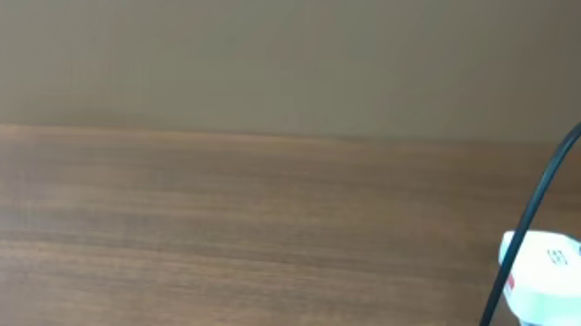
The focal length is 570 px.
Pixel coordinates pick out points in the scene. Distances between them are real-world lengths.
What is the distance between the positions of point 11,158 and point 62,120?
91 millimetres

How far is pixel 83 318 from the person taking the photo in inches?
14.69

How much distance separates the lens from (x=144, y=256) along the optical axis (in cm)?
43.6

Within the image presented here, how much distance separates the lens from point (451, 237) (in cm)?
47.0

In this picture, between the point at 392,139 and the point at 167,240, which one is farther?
the point at 392,139

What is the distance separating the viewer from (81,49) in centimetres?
62.1

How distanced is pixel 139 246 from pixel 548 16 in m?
0.45

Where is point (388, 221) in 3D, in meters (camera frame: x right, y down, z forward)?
(0.083, 0.050, 0.490)

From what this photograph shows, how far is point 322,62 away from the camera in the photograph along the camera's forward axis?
608 millimetres

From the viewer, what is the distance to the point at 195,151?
1.989ft

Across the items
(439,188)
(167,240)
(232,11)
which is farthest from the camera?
(232,11)

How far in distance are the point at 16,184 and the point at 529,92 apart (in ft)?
1.73

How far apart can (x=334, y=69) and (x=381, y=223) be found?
0.20 meters

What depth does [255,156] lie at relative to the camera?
1.967 feet

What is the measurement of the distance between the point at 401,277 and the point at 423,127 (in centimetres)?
25.5

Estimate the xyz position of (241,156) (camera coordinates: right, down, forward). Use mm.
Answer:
(-52, -7, 599)

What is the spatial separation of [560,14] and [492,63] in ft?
0.25

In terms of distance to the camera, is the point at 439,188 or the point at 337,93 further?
the point at 337,93

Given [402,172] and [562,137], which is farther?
[562,137]

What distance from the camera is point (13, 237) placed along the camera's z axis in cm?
45.7

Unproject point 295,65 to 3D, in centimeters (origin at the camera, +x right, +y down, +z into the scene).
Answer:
(0.5, -10.5, 61.2)

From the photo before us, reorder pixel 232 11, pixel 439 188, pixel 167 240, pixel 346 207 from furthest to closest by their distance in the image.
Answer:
pixel 232 11 > pixel 439 188 > pixel 346 207 > pixel 167 240

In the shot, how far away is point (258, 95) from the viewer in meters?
0.63
